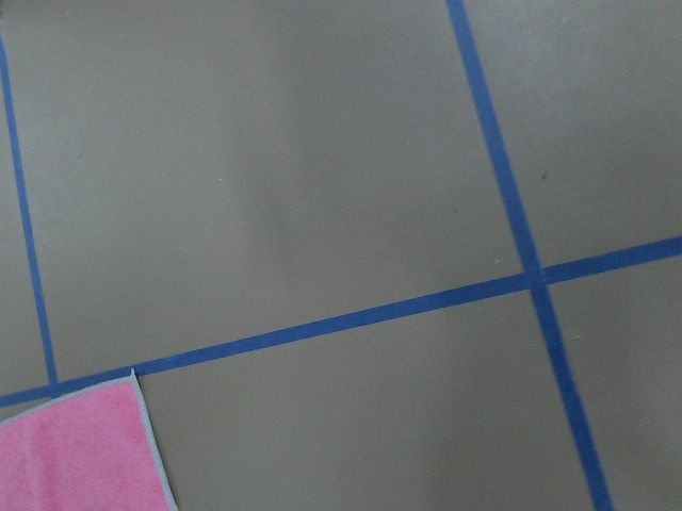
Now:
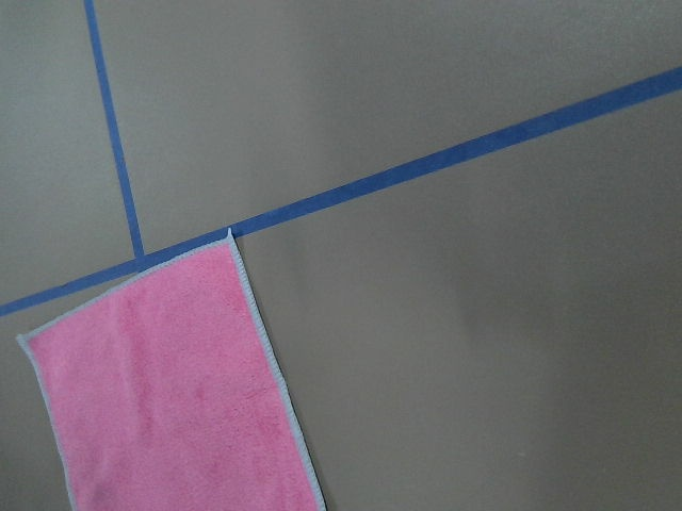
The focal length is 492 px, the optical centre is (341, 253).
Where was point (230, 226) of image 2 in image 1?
[133, 366]
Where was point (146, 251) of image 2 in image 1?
[59, 379]
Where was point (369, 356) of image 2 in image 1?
[248, 492]
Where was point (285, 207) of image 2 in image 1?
[181, 354]
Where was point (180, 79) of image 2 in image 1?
[94, 229]
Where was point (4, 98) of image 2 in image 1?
out of view
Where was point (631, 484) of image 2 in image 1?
out of view
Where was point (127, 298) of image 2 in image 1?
[40, 421]
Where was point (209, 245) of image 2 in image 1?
[115, 381]
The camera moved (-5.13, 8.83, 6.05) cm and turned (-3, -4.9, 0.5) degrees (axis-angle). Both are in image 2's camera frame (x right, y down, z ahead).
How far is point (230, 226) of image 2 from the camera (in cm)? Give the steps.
Match in image 1: (133, 366)
Lens distortion: small
Corrected for the turn = (133, 366) rotated by (3, 4.9, -0.5) degrees = (184, 338)
Parallax in y = 338 − 226 = 112 px
Pixels from centre = 338 − 253 = 85 px
Depth = (focal length × move down − pixels from centre × move ahead) / parallax = (492 × 8.83 − 85 × 6.05) / 112 = (4344.36 − 514.25) / 112 = 3830.11 / 112 = 34.2 cm
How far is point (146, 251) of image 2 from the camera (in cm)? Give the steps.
Match in image 1: (59, 379)
Lens distortion: small
Corrected for the turn = (59, 379) rotated by (3, 4.9, -0.5) degrees = (116, 349)
Parallax in y = 349 − 251 = 98 px
Pixels from centre = 349 − 253 = 96 px
Depth = (focal length × move down − pixels from centre × move ahead) / parallax = (492 × 8.83 − 96 × 6.05) / 98 = (4344.36 − 580.8) / 98 = 3763.56 / 98 = 38.4 cm
